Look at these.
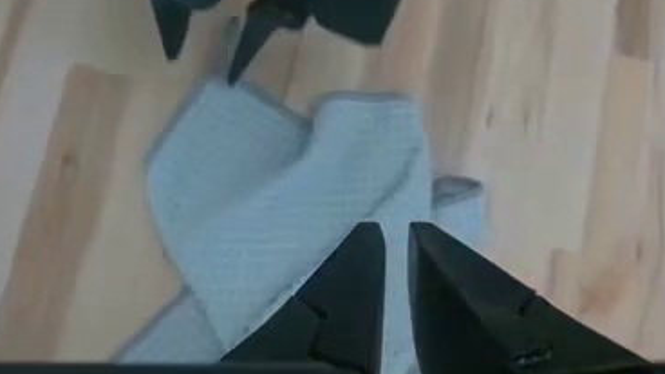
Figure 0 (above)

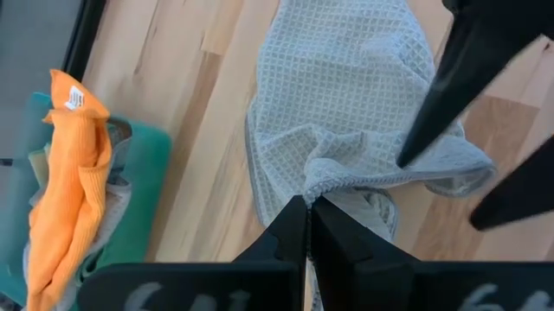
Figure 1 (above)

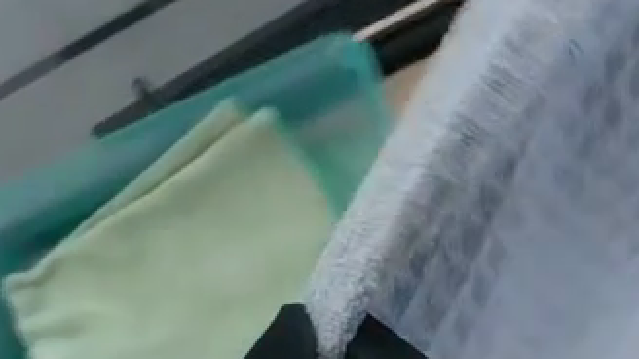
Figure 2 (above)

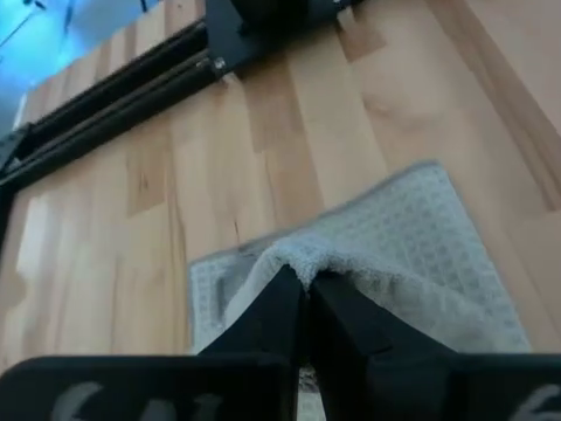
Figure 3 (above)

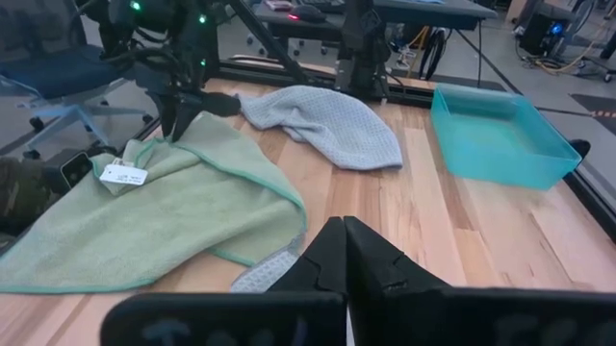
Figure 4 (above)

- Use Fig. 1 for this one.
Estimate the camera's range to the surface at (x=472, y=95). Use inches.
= 4.2
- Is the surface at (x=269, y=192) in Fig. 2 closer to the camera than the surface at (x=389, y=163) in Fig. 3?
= nope
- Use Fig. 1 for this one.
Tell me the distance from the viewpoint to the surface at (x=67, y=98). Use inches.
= 12.3
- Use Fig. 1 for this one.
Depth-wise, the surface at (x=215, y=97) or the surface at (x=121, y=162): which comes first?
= surface at (x=121, y=162)
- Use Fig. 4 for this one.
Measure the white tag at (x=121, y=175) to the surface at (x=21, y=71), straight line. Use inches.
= 72.4
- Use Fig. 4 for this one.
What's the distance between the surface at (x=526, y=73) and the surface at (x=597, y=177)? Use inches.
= 81.9
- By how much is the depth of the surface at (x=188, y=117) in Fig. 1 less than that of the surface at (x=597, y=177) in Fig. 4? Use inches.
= 69.8
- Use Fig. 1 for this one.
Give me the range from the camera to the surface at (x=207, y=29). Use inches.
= 13.6
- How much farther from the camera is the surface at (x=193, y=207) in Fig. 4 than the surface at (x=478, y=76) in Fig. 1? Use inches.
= 12.2
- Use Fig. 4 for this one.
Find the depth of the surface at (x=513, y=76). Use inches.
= 139.8
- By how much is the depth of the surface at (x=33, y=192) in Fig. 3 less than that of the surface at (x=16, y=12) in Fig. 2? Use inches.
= 66.1
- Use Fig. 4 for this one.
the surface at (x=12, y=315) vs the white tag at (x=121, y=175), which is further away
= white tag at (x=121, y=175)
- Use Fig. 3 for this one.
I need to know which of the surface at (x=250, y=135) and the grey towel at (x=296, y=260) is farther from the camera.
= surface at (x=250, y=135)
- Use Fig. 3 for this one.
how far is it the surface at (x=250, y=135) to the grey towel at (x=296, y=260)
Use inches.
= 8.6
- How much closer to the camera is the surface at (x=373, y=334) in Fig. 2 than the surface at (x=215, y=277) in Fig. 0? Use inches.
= 10.8
